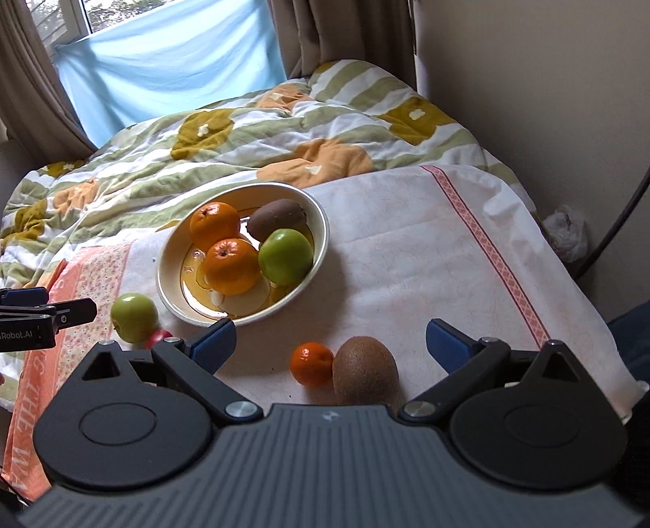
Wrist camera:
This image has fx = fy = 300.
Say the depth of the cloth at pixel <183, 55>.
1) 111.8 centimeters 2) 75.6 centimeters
1
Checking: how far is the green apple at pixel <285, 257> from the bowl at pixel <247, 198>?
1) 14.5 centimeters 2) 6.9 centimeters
1
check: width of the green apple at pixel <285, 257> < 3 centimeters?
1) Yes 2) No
2
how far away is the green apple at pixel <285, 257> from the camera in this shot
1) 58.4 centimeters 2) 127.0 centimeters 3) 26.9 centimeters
3
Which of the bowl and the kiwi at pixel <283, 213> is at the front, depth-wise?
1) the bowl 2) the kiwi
2
